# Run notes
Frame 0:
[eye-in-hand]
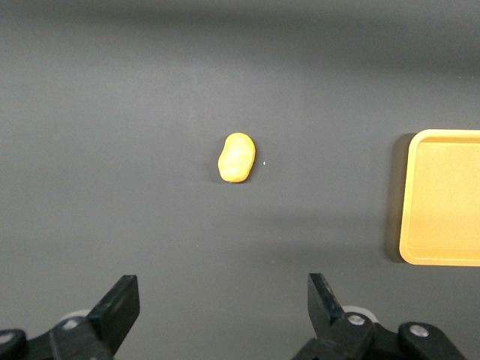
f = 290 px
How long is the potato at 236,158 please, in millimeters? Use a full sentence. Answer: From one end to the other, the potato at 236,158 is roughly 94 mm.
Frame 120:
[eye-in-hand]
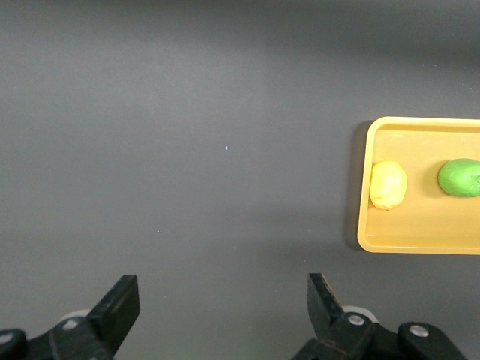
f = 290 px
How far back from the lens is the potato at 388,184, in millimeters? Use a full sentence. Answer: In this image, the depth of the potato at 388,184 is roughly 524 mm.
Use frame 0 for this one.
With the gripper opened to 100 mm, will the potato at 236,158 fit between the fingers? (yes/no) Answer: Yes
